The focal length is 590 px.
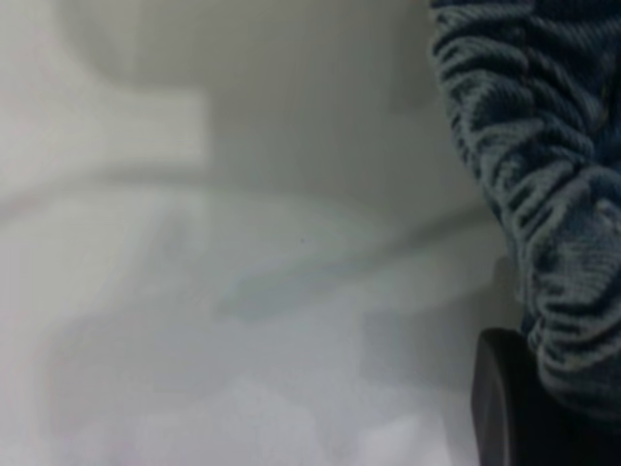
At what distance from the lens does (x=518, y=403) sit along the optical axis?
98mm

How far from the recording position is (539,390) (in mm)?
101

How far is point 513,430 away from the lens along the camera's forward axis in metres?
0.090

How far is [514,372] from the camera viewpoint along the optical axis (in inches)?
4.22

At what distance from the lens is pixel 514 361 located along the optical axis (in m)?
0.111

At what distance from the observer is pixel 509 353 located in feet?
0.374

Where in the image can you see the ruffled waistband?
[543, 194]

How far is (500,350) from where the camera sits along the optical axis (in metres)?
0.116
